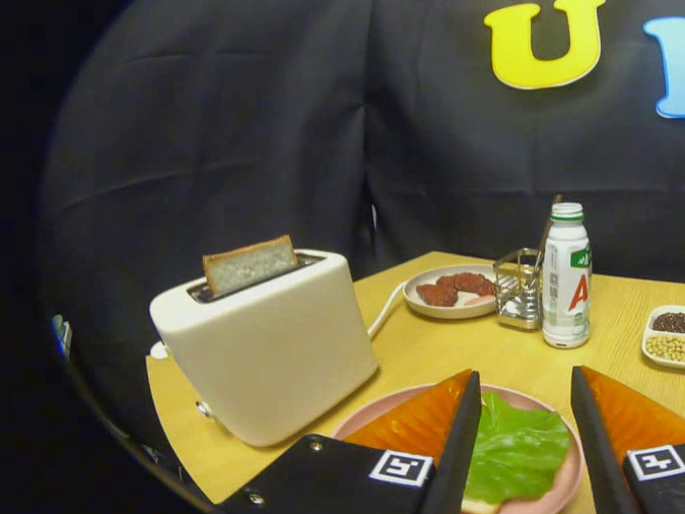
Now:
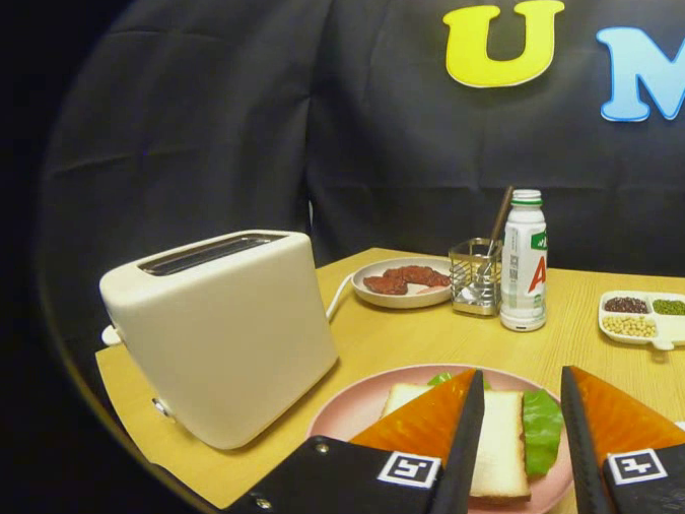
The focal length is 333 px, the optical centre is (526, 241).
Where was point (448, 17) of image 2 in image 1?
[488, 18]
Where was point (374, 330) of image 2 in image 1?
[419, 340]
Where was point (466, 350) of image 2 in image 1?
[502, 366]
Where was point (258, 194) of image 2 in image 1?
[319, 202]
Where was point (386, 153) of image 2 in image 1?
[442, 159]
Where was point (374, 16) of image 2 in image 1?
[416, 22]
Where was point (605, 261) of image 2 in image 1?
[666, 268]
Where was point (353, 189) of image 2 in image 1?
[413, 194]
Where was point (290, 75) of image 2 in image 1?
[340, 86]
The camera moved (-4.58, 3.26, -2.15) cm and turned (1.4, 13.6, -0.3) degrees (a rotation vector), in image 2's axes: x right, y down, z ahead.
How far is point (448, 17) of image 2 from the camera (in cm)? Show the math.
Same point in image 1: (488, 18)
Lens distortion: too large to triangulate
Estimated depth ≈ 69.9 cm
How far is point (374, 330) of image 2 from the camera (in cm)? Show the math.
Same point in image 1: (419, 340)
Lens distortion: too large to triangulate
Estimated depth ≈ 41.6 cm
